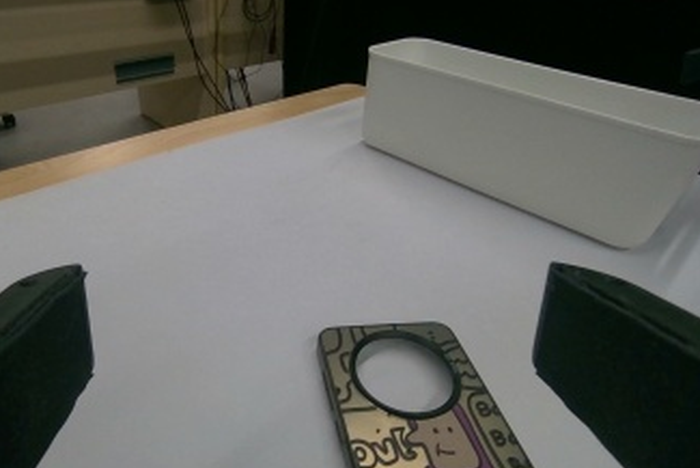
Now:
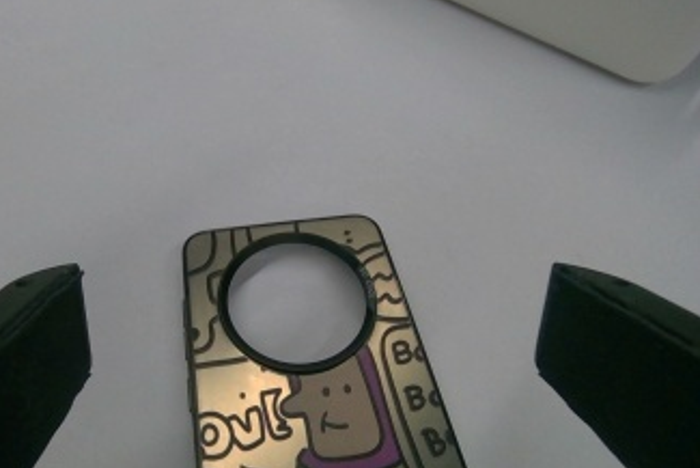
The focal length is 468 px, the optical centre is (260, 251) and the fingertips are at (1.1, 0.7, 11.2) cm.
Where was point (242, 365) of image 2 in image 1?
[373, 412]
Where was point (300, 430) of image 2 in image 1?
[422, 454]
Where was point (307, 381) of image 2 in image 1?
[421, 423]
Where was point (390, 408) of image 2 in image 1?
[482, 443]
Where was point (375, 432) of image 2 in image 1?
[475, 457]
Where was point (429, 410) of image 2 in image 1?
[510, 446]
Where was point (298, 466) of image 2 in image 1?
out of view
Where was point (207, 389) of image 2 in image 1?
[353, 425]
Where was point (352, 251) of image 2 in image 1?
[436, 344]
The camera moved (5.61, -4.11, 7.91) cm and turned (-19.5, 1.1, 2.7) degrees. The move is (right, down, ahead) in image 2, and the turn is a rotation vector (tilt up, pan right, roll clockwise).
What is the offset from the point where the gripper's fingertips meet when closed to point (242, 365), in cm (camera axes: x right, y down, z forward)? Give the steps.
Same point in image 1: (373, 412)
Lens distortion: small
Without the rotation = (373, 412) rotated by (19.5, -1.1, -2.7) degrees = (361, 242)
Parallax in y = 242 - 365 = -123 px
Pixels from centre = 242 - 251 = -9 px
Depth = (focal length × move down - pixels from centre × move ahead) / parallax = (468 × (-4.11) - (-9) × 7.91) / (-123) = (-1923.48 - (-71.19)) / (-123) = -1852.29 / (-123) = 15.1 cm
Right of the camera = (x - centre x) × depth / focal length = (242 - 260) × 15.1 / 468 = -0.6 cm
Down from the camera = (y - centre y) × depth / focal length = (365 - 251) × 15.1 / 468 = 3.7 cm
From the fingertips = (right, down, depth) - fingertips = (-0.6, 3.7, 15.1) - (1.1, 0.7, 11.2) = (-1.7, 3.0, 3.9) cm
Between the fingers? no
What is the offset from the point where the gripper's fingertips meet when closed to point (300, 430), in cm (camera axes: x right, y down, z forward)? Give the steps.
Same point in image 1: (422, 454)
Lens distortion: small
Without the rotation = (422, 454) rotated by (19.5, -1.1, -2.7) degrees = (405, 276)
Parallax in y = 276 - 430 = -154 px
Pixels from centre = 276 - 251 = 25 px
Depth = (focal length × move down - pixels from centre × move ahead) / parallax = (468 × (-4.11) - 25 × 7.91) / (-154) = (-1923.48 - 197.75) / (-154) = -2121.23 / (-154) = 13.8 cm
Right of the camera = (x - centre x) × depth / focal length = (300 - 260) × 13.8 / 468 = 1.2 cm
Down from the camera = (y - centre y) × depth / focal length = (430 - 251) × 13.8 / 468 = 5.3 cm
From the fingertips = (right, down, depth) - fingertips = (1.2, 5.3, 13.8) - (1.1, 0.7, 11.2) = (0.1, 4.6, 2.6) cm
Between the fingers? no
